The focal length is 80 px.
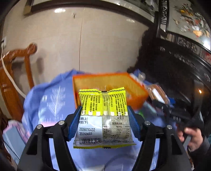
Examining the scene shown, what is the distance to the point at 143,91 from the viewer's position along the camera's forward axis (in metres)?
0.390

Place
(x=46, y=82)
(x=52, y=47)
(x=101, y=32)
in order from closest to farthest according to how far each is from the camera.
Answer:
(x=52, y=47) < (x=101, y=32) < (x=46, y=82)

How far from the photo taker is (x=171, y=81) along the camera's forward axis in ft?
1.500

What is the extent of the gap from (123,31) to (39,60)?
0.644 meters

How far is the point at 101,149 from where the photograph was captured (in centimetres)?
22.7

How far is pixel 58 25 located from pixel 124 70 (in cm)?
65.4

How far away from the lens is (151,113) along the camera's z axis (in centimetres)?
38.5

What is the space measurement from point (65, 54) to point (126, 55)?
0.476 metres

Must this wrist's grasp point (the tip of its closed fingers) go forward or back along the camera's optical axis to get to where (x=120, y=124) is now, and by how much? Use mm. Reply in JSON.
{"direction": "back", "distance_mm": 37}

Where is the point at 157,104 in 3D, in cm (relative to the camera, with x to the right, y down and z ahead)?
(14.0, 4.8, 17.8)

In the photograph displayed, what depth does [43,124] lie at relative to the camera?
25.1 centimetres

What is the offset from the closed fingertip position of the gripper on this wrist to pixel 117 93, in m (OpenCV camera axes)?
(0.022, -0.023, 0.000)

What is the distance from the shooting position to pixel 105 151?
22.2 centimetres

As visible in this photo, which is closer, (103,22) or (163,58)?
(103,22)

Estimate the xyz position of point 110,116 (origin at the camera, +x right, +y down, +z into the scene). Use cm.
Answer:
(0.8, 3.8, 9.7)

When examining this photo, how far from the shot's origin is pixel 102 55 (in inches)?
22.43

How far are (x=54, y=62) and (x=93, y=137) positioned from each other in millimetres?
548

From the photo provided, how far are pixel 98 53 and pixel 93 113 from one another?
0.527 metres

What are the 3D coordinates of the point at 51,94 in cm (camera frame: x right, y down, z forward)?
(-31.9, 4.7, 41.2)

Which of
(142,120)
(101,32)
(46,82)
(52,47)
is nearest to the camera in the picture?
(142,120)

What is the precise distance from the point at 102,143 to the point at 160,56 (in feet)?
2.327

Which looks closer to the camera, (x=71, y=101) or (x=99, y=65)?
(x=71, y=101)

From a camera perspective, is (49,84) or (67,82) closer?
(49,84)

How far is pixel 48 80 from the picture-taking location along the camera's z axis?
507 millimetres

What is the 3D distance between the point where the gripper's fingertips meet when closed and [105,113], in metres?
0.032

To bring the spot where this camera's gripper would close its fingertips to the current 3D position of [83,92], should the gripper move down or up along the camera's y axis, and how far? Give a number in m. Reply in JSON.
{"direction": "up", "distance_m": 0.026}

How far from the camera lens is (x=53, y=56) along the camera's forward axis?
43.3 cm
